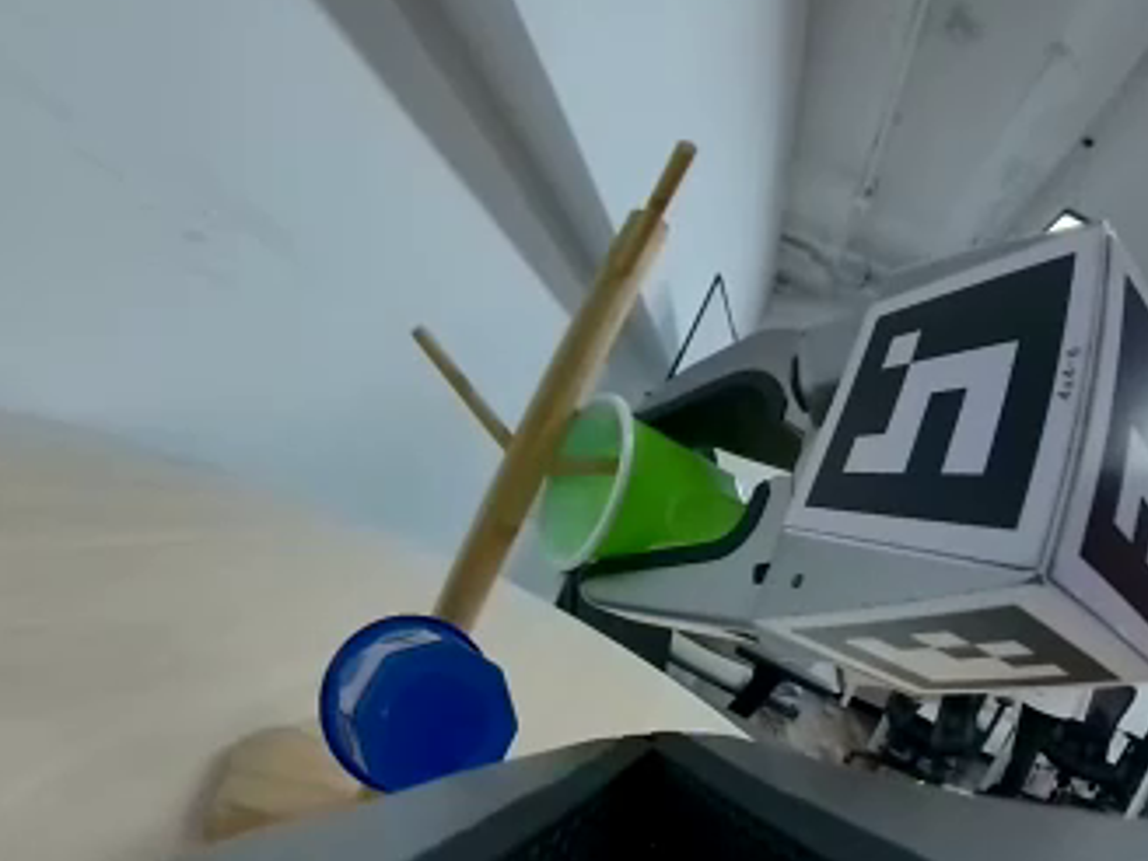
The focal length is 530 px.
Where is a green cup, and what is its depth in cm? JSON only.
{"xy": [659, 498], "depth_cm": 19.9}
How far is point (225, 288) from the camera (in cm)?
55.4
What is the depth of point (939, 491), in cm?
8.0
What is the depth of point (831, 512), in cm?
10.1
